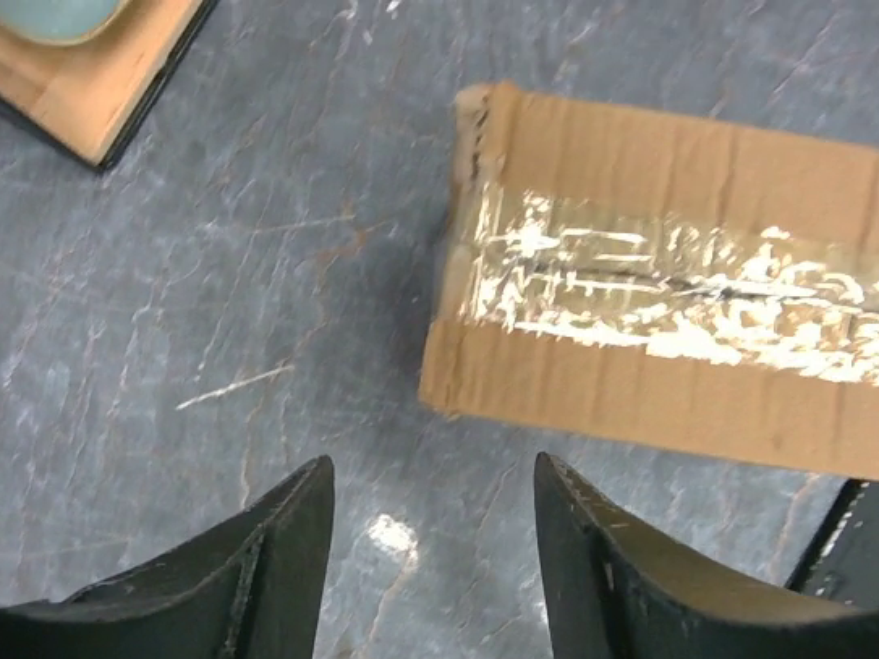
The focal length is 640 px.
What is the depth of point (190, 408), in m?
0.347
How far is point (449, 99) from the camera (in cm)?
35.3
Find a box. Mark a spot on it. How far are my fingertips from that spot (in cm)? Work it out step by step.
Where the fingertips would meet: pixel (432, 471), depth: about 14.9 cm
Box: pixel (687, 284), depth: about 21.1 cm
Ahead = object depth - fingertip depth = 21.1 - 14.9 = 6.2 cm
Right of the fingertips: about 8.4 cm
Down from the fingertips: about -5.4 cm
Straight-line distance = sqrt(ahead^2 + right^2 + down^2) = sqrt(6.2^2 + 8.4^2 + (-5.4)^2) = 11.8 cm
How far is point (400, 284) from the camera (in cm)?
34.9
